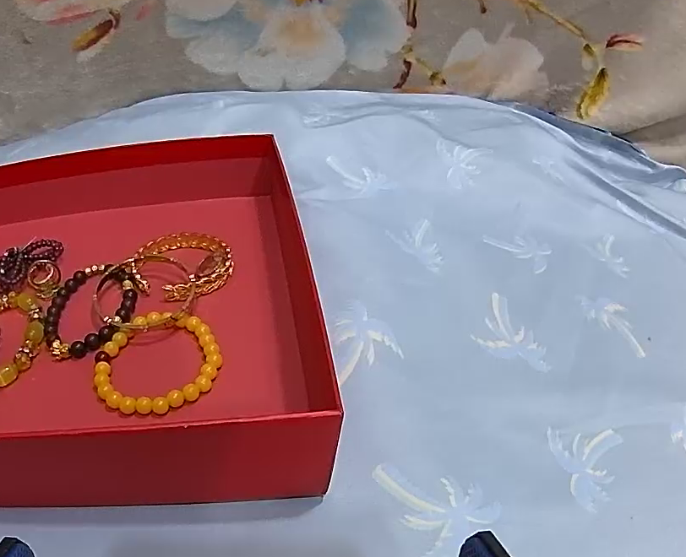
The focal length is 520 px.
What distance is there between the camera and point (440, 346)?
0.843 feet

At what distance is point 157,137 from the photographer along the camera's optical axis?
38.2 cm

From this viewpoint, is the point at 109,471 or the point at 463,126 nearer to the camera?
the point at 109,471

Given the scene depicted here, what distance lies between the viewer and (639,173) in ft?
1.565

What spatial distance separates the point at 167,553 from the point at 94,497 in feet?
0.112

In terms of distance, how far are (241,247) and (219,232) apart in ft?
0.073

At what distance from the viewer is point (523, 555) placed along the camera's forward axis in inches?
6.66

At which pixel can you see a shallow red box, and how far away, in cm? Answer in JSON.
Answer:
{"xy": [77, 464], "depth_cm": 14.5}

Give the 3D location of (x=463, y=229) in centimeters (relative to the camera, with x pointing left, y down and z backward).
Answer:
(-8.2, -3.6, -35.3)

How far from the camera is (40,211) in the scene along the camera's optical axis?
325 millimetres

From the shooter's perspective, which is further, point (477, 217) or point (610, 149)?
point (610, 149)

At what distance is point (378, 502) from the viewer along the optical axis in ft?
0.599

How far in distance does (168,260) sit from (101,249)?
0.202ft

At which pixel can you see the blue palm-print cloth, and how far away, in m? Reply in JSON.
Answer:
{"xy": [584, 354], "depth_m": 0.268}

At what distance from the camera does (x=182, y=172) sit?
338 mm

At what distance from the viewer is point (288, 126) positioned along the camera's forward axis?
0.400 m

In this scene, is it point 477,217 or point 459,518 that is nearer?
point 459,518

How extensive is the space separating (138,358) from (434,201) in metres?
0.234

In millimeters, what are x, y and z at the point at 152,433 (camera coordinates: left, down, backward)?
(56, 45, -142)
